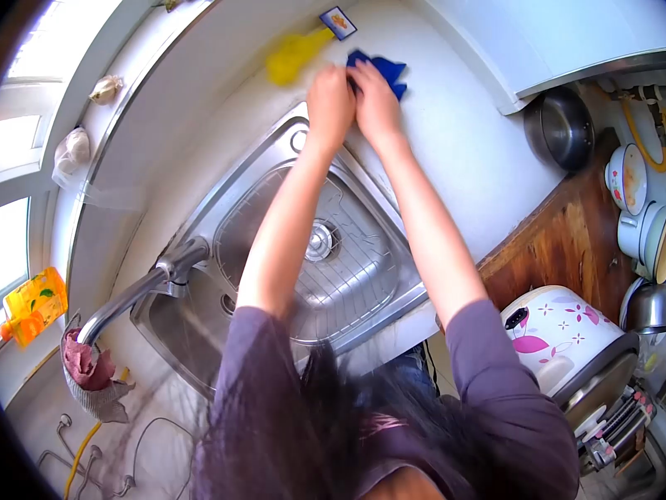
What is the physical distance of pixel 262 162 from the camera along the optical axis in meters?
0.400

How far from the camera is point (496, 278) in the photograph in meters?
0.350

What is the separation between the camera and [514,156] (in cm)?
33.8

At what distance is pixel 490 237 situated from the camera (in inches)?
15.43

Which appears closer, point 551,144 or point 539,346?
point 539,346

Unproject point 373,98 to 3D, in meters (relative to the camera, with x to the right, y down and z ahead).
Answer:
(0.050, -0.200, 0.294)

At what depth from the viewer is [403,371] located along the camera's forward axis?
50.9 cm

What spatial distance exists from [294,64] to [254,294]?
34.5 cm

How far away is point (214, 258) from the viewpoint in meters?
0.467

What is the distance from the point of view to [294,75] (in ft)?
1.100

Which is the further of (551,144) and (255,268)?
(551,144)

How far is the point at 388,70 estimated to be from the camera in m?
0.324

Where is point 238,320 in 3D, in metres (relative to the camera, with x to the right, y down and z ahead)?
(-0.091, 0.067, 0.227)

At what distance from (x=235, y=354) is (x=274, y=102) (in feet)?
1.184

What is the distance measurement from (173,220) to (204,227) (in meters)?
0.075

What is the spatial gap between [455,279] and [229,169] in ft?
1.275

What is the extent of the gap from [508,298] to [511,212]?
0.154m

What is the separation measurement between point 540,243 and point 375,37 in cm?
44.0

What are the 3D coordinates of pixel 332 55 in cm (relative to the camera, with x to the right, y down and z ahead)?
(-0.9, -31.1, 32.3)

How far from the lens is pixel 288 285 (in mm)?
264
